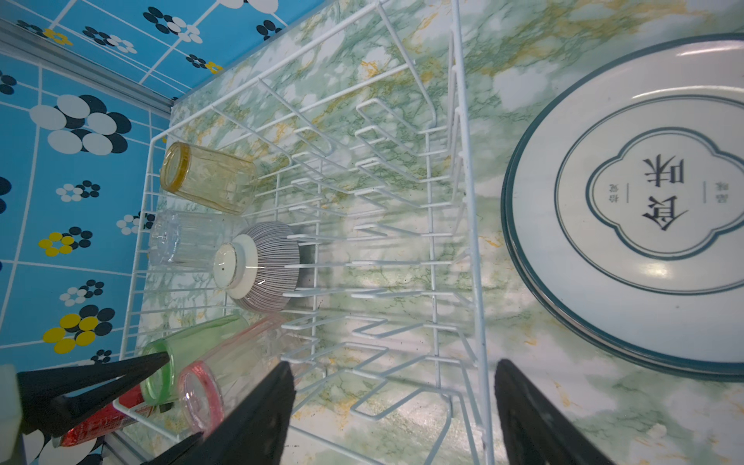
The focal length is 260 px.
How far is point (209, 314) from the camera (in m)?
0.451
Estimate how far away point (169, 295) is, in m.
0.530
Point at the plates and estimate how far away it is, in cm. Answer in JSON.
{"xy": [628, 201], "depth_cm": 17.1}
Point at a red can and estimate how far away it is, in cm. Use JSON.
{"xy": [100, 422], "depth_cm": 42.2}
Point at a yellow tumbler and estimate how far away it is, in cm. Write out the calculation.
Position in the image: (209, 176)
Opposite edges: (201, 204), (217, 151)
Span in the image = √((217 − 201)² + (204 − 151)²) = 55 px
True span ≈ 7.2 cm
Distance = focal length × true span ÷ span in the image = 260 × 7.2 ÷ 55 = 34.0 cm
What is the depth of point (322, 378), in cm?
31.0
